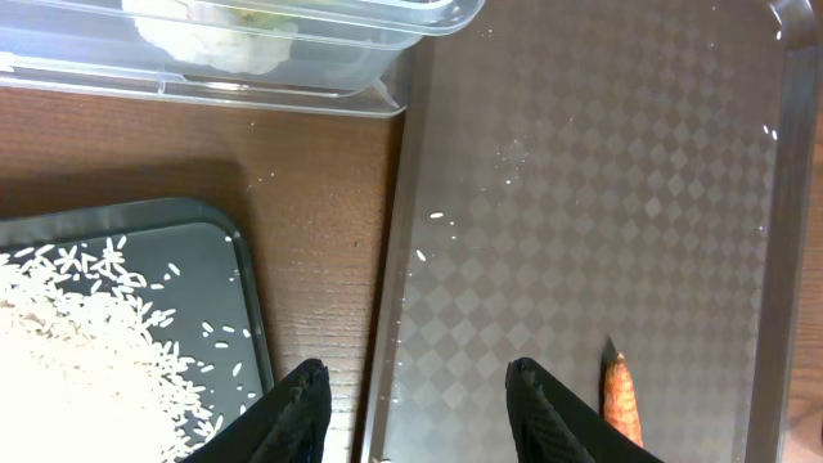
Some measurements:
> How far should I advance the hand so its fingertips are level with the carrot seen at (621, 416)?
4.0 in
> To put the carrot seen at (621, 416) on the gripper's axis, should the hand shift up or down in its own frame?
down
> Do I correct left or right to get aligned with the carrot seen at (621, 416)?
right
